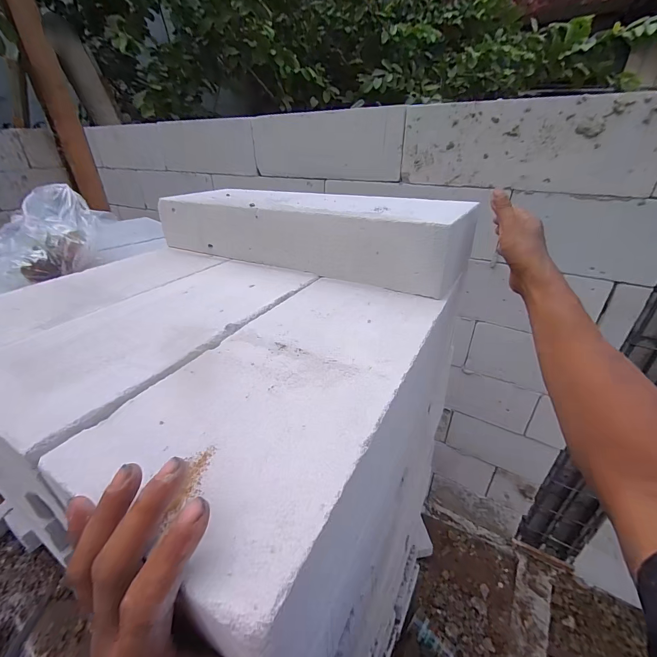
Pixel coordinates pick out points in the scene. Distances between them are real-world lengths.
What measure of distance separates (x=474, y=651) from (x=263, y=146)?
1916 mm

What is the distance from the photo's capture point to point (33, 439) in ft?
0.77

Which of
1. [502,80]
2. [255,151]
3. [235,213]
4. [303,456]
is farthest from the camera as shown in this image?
[502,80]

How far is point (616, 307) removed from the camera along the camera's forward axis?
0.81 m

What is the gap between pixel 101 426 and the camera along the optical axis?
0.808ft

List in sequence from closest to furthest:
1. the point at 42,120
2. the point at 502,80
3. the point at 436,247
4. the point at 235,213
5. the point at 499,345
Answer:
the point at 436,247 → the point at 235,213 → the point at 499,345 → the point at 42,120 → the point at 502,80

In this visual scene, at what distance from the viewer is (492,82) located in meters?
2.04

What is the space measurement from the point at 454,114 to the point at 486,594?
165.5 cm

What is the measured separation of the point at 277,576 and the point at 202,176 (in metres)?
1.54

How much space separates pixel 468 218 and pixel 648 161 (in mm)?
558

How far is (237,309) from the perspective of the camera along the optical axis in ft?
1.36

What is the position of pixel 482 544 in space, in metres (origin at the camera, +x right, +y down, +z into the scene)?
(0.654, 0.917, 1.360)

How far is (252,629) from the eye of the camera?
0.14 meters

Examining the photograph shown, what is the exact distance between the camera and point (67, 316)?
40.3cm

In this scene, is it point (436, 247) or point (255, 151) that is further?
point (255, 151)

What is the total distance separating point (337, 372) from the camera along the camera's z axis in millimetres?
297

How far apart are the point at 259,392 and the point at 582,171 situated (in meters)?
0.89

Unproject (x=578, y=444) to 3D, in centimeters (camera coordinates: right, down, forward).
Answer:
(24.9, 11.5, 31.8)

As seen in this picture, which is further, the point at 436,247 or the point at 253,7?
the point at 253,7

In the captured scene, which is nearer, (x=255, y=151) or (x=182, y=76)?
(x=255, y=151)

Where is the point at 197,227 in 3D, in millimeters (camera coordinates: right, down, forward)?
(-252, -194, 614)

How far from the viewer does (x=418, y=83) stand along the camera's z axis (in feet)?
6.76

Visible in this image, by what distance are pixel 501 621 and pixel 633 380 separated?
1.38 metres
